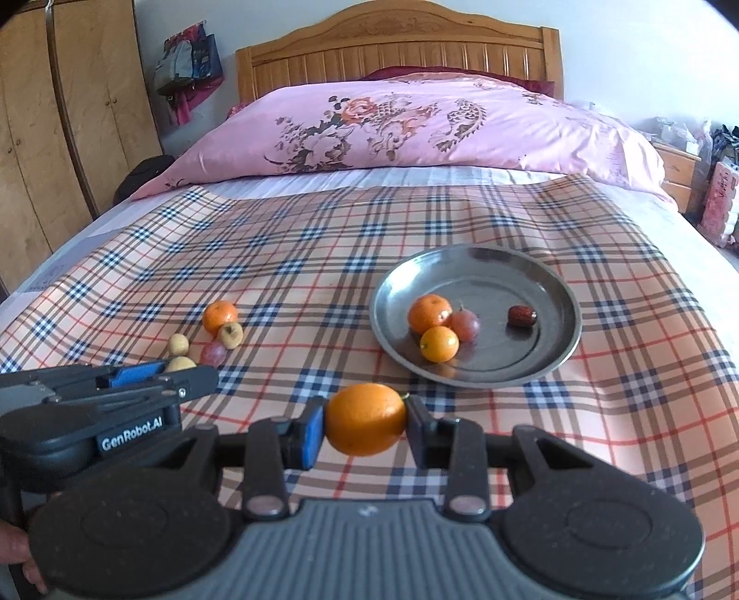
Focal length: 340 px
(1) The small orange seen at [365, 419] — depth (mm)? A rough figure will do. Digits only.
Solution: 121
(2) The spot at [498, 230] — depth (mm)? A rough figure will do. Digits only.
Solution: 442
(3) The spot at [308, 587] — depth (mm)? A rough figure will do. Digits only.
Solution: 38
(4) The spot at [439, 240] — depth (mm)? A rough figure will do. Digits only.
Solution: 466
(5) The spot at [572, 103] — depth (mm)? A rough figure will do. Digits only.
Solution: 1435
(6) The spot at [130, 515] — depth (mm)? A rough figure will do. Digits only.
Solution: 45
